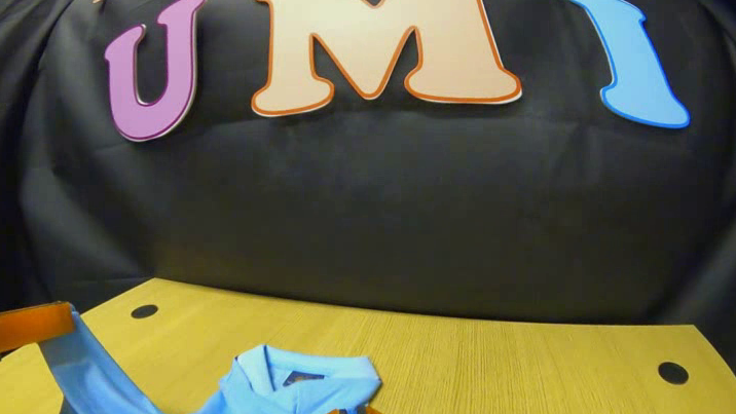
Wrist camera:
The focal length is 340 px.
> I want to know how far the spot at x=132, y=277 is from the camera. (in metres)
0.594
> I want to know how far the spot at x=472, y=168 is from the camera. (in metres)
0.410
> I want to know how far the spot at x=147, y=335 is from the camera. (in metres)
0.399
